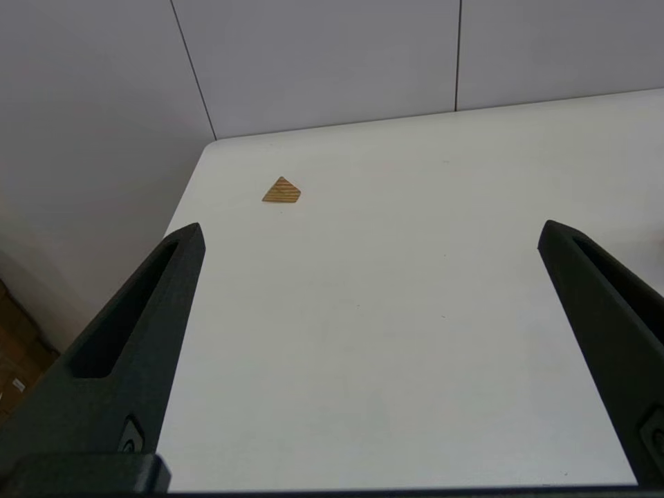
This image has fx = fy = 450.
Comparing the triangular building blocks at (x=282, y=191) with point (x=255, y=82), the nearer to the camera is the triangular building blocks at (x=282, y=191).
The distance from point (x=452, y=420) to the triangular building blocks at (x=282, y=191) is 38 centimetres.
The distance from the camera to point (x=660, y=383) is 7 centimetres.
